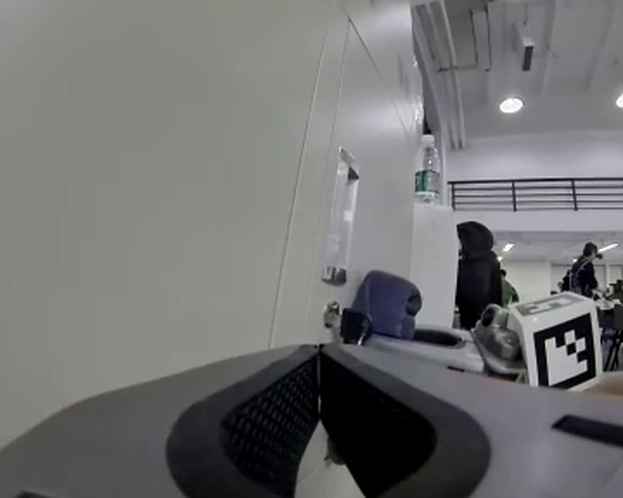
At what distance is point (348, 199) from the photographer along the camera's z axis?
218mm

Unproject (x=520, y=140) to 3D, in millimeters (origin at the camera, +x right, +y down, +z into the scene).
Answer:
(4754, -2314, 4615)

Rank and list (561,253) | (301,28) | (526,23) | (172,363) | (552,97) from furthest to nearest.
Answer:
(561,253) → (552,97) → (526,23) → (301,28) → (172,363)

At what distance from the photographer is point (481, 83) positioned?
385.4cm

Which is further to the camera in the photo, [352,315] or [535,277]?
[535,277]

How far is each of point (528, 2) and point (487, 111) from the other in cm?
240.9

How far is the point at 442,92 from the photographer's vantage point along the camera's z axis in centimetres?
415.5

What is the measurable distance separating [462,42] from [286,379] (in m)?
5.415

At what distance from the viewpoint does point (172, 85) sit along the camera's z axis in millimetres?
83

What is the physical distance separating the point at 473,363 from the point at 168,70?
0.838 ft

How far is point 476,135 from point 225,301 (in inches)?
267.93

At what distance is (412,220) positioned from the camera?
0.436 metres

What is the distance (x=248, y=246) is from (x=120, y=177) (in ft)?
0.217

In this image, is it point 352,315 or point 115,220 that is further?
point 352,315

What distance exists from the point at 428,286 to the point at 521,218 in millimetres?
6116

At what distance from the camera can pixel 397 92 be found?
0.346 metres

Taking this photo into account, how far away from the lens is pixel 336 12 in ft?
0.595

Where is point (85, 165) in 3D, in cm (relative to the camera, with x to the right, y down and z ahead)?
(-7.1, -2.4, 6.4)

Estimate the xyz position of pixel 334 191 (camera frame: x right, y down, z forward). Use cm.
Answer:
(1.8, -4.4, 19.5)

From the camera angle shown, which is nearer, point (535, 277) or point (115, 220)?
point (115, 220)

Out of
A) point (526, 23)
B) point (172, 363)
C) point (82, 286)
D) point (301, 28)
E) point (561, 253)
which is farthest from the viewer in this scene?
point (561, 253)

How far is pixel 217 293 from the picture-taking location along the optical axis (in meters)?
0.113

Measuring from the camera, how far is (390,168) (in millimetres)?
318
